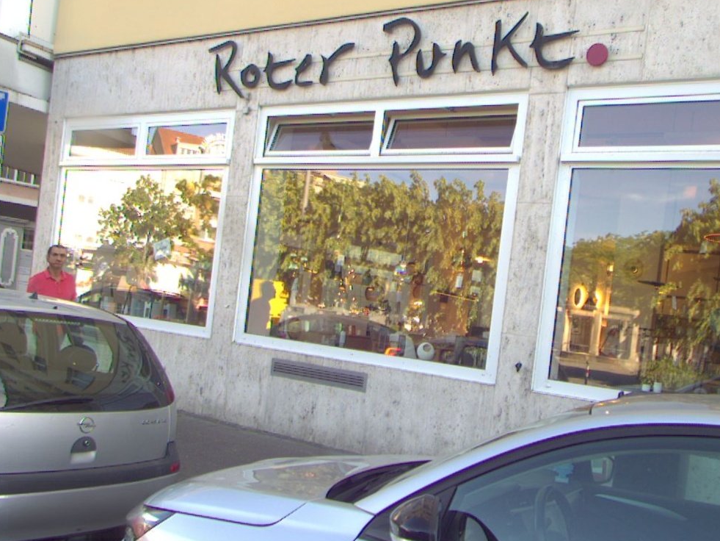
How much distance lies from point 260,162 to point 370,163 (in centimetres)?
152

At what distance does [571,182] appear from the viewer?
6.31 metres

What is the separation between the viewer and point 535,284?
251 inches

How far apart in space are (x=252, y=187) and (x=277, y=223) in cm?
52

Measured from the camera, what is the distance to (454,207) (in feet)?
40.8

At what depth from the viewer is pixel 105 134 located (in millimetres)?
11340

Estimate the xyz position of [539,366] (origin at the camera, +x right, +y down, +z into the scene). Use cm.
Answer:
(160, 82, 630)

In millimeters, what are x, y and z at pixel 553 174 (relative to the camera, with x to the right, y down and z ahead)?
(1727, -816, 6416)

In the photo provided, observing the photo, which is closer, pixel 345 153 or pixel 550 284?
pixel 550 284

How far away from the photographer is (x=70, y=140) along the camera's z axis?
34.3 feet

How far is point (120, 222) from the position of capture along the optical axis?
11.4 meters

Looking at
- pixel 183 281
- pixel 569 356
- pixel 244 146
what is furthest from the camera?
pixel 183 281

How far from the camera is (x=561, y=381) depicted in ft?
20.3

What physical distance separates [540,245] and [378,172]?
205 centimetres

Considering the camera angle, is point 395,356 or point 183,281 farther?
point 183,281

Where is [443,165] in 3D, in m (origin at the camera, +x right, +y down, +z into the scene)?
(0.81, -0.97, 7.03)

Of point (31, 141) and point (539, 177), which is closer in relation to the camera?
point (539, 177)

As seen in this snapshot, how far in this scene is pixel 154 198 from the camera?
38.9 ft

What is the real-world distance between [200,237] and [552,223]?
1118 centimetres

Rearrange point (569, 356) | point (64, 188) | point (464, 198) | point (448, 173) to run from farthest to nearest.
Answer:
point (464, 198) → point (64, 188) → point (448, 173) → point (569, 356)

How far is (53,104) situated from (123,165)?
73.1 inches

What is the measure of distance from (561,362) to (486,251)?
17.3 metres

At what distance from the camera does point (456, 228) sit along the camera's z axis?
493 inches
